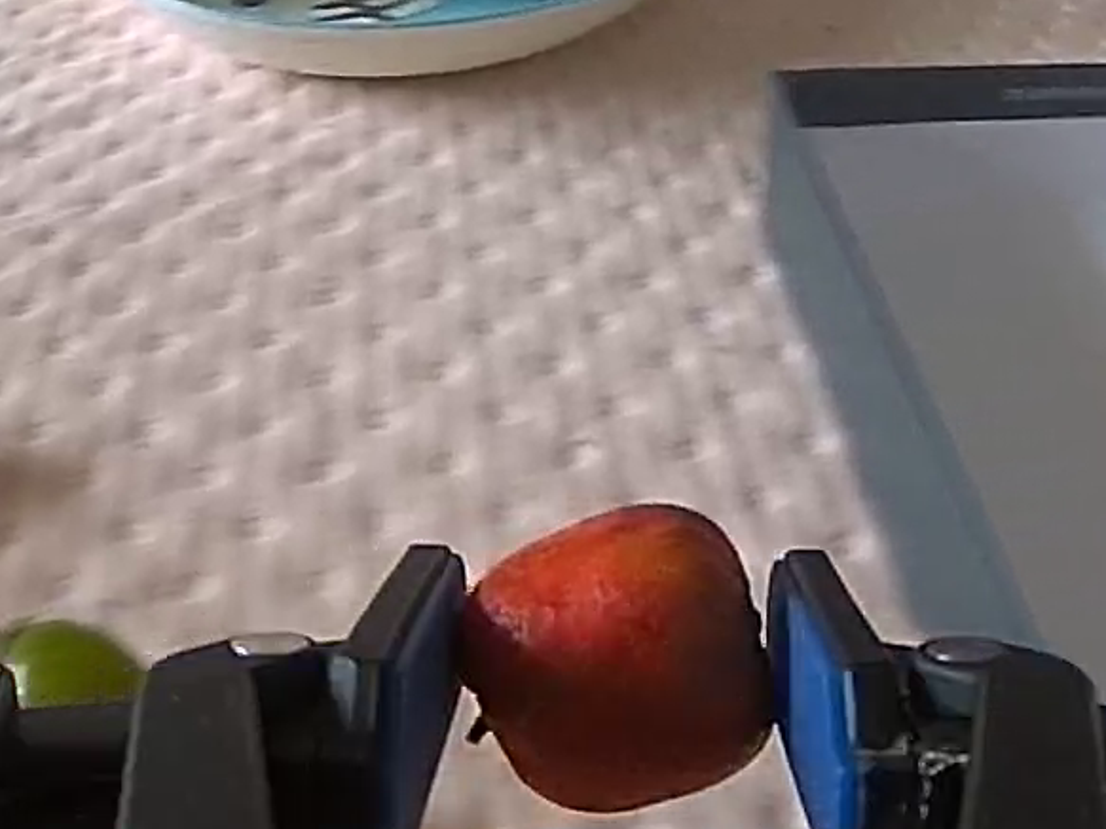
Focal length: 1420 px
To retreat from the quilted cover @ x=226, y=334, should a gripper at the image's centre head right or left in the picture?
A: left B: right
B
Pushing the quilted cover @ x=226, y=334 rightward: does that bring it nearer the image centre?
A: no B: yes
B
